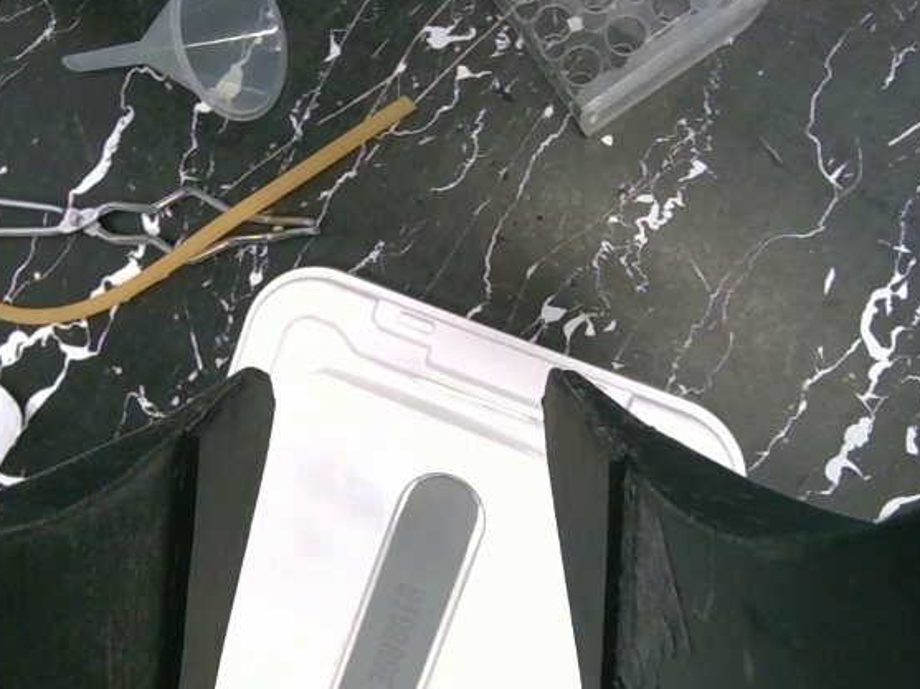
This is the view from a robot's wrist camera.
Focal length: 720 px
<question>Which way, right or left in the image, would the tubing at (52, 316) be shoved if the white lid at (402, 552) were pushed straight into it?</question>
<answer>Left</answer>
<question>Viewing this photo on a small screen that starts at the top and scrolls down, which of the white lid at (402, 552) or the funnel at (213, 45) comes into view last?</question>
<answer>The white lid</answer>
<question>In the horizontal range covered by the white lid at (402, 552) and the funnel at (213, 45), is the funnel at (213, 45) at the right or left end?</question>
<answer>Left</answer>
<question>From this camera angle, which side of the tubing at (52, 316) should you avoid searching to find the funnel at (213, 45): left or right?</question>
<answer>Left</answer>
